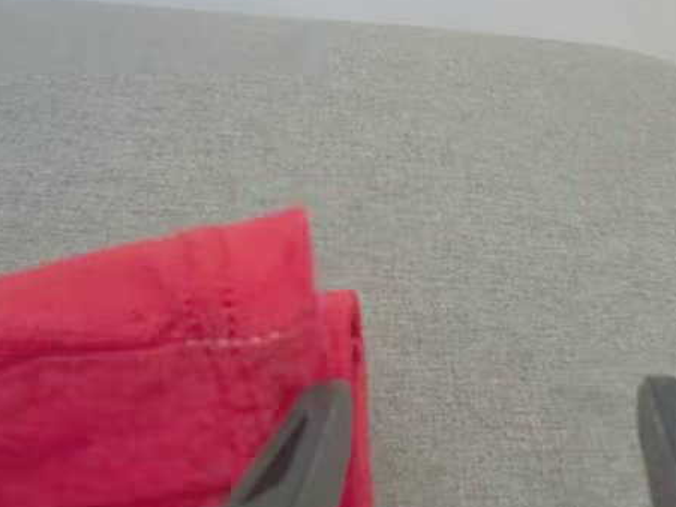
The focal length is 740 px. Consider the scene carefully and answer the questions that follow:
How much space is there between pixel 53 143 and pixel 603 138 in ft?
0.601

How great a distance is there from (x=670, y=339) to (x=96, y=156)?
177mm

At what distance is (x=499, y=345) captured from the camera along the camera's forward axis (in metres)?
0.183

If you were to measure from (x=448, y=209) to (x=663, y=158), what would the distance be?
9.8 cm

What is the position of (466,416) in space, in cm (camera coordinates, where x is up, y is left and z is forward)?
(-3.7, -2.9, 16.5)

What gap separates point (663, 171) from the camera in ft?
0.856

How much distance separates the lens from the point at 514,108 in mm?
291

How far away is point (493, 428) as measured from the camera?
16.2 cm

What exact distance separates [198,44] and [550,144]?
0.465 ft

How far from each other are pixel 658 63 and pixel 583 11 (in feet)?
0.464

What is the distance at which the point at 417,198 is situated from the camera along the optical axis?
0.235 m

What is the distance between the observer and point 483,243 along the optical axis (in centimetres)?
21.7

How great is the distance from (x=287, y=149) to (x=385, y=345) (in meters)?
0.096

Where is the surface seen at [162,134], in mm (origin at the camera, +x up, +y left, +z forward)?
(36, 53, 262)

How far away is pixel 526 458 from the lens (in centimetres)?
15.5

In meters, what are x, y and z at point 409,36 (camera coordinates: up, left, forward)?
(0.094, -0.033, 0.343)

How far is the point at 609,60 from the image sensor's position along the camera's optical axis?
1.121ft

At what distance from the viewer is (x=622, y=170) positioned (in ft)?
0.845
